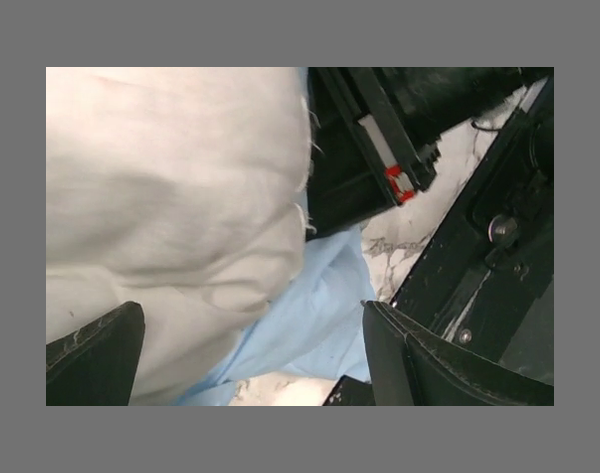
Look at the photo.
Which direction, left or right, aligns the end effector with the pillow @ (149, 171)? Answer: left
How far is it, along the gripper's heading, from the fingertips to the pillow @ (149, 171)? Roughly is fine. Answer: 23 mm
